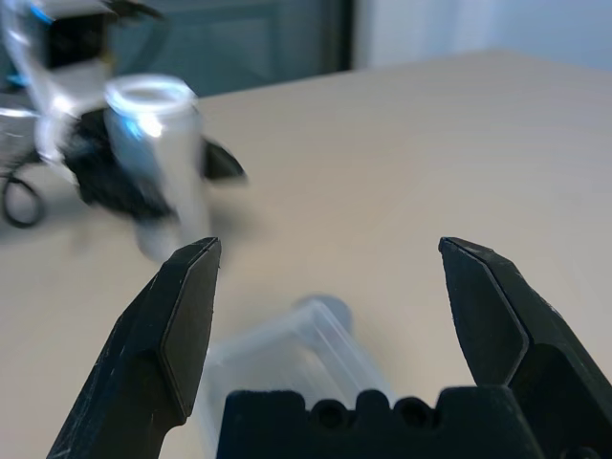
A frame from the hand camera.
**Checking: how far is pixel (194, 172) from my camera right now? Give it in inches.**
11.1 in.

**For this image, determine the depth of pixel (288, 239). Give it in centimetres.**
39.8 cm.

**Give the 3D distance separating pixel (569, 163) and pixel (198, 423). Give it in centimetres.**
56.1 cm.

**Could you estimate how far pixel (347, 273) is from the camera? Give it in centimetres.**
35.6 cm.

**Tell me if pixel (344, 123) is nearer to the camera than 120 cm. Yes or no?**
Yes.

